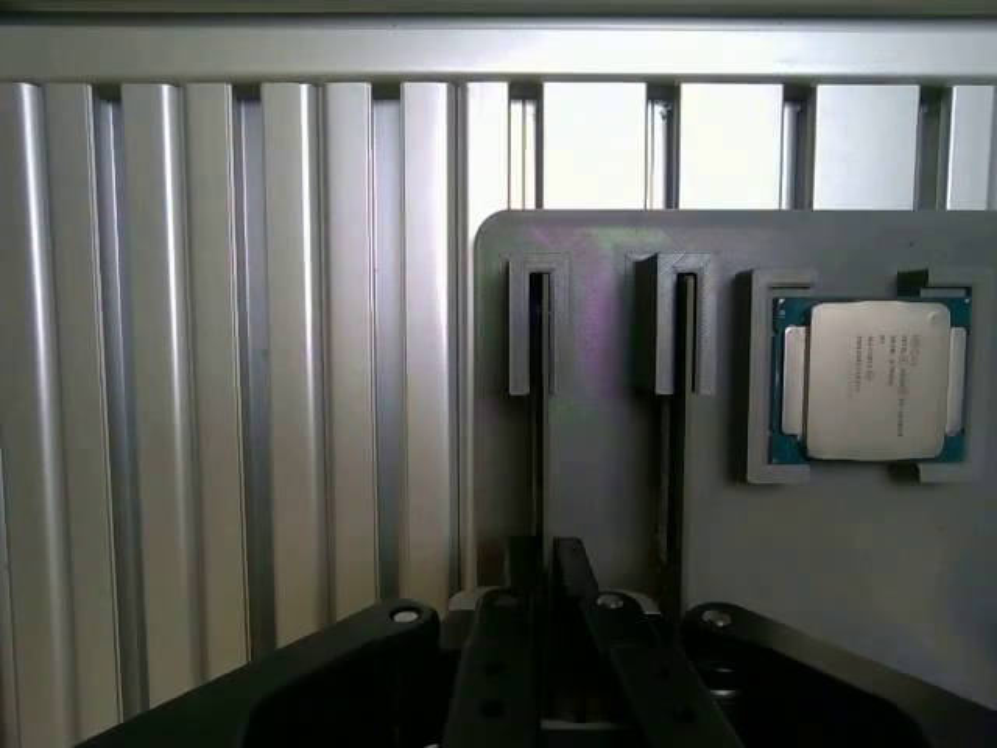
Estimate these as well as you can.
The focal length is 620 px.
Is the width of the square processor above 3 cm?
yes
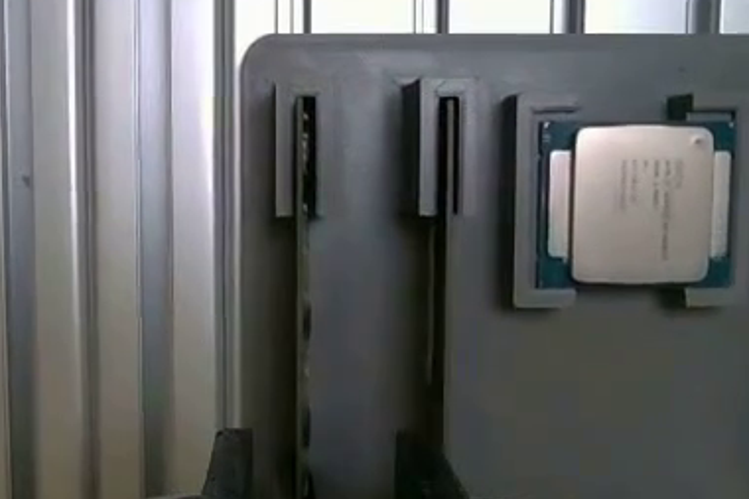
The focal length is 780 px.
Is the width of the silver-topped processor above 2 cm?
yes
